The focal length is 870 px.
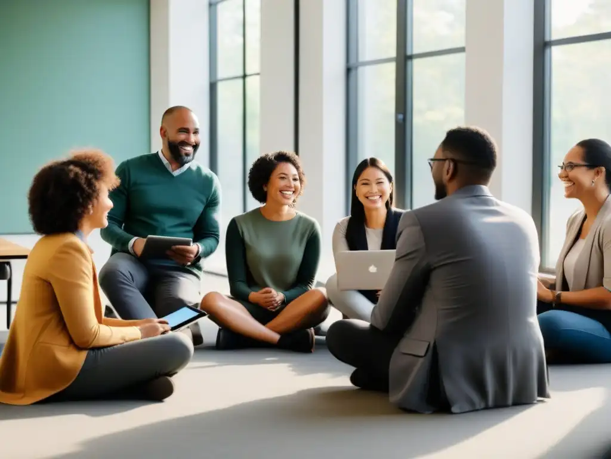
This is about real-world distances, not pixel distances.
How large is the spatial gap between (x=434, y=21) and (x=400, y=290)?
4.63 metres

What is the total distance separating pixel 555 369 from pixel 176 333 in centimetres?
204

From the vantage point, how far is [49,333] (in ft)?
11.5

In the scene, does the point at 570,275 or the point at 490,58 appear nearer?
the point at 570,275

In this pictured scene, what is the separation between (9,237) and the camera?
11.3 m

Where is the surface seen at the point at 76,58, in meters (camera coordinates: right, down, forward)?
(-3.11, -2.32, 11.77)

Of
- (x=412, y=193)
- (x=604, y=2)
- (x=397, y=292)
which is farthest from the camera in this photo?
(x=412, y=193)

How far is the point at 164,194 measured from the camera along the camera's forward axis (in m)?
5.54

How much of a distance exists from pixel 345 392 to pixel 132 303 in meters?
1.71

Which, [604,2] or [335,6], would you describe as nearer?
[604,2]

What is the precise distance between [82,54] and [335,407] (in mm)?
9233

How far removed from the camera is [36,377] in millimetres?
3582

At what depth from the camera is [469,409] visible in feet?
11.6

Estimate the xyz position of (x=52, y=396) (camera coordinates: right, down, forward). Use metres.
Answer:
(-1.08, 0.71, 3.71)

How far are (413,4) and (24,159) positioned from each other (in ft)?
19.8

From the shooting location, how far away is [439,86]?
7574 mm

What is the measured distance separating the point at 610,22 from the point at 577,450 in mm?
3905

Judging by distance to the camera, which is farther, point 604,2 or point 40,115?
point 40,115

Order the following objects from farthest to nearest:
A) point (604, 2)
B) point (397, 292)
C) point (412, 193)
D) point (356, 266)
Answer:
point (412, 193)
point (604, 2)
point (356, 266)
point (397, 292)

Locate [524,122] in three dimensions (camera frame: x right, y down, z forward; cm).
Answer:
(161, -79, 641)

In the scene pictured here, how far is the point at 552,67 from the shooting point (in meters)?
6.47

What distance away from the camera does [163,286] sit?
17.6ft

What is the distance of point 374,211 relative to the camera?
17.0ft
